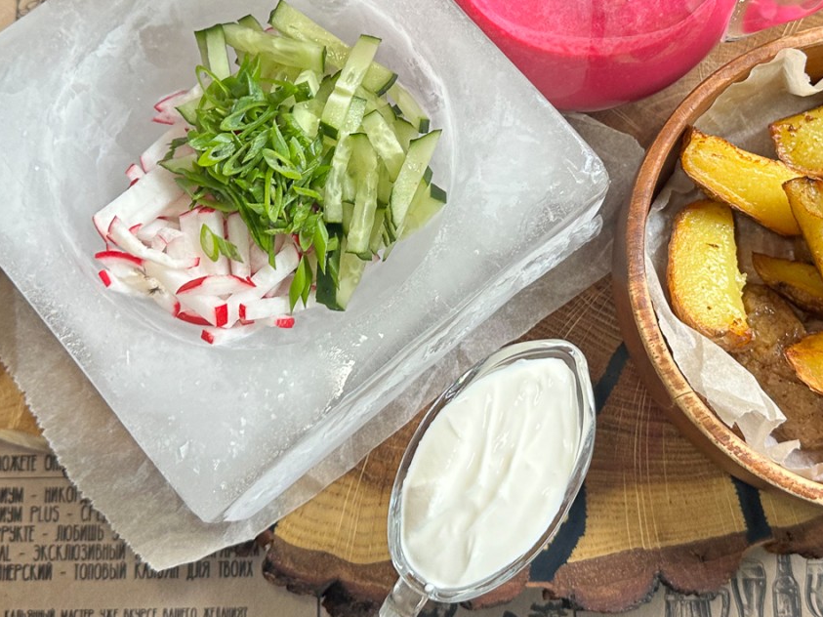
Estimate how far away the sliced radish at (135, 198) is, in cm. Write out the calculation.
Endpoints: (102, 234), (175, 176)
Real size ≈ 3.0 cm
Size in the image = √((175 − 102)² + (234 − 176)²) = 93 px
Focal length ≈ 1310 px
Distance from the camera = focal length × real size ÷ size in the image = 1310 × 3.0 ÷ 93 = 42.3 cm
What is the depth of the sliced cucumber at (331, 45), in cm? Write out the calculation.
Endpoints: (271, 13), (387, 89)
Real size ≈ 4.6 cm
Size in the image = √((387 − 271)² + (89 − 13)²) = 139 px
Distance from the camera = focal length × real size ÷ size in the image = 1310 × 4.6 ÷ 139 = 43.4 cm
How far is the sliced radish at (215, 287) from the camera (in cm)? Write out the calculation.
Endpoints: (175, 291), (255, 287)
Real size ≈ 2.5 cm
Size in the image = √((255 − 175)² + (291 − 287)²) = 80 px
Distance from the camera = focal length × real size ÷ size in the image = 1310 × 2.5 ÷ 80 = 40.9 cm
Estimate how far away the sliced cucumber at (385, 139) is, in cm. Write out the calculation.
Endpoints: (364, 114), (399, 171)
Real size ≈ 2.1 cm
Size in the image = √((399 − 364)² + (171 − 114)²) = 67 px
Distance from the camera = focal length × real size ÷ size in the image = 1310 × 2.1 ÷ 67 = 41.1 cm
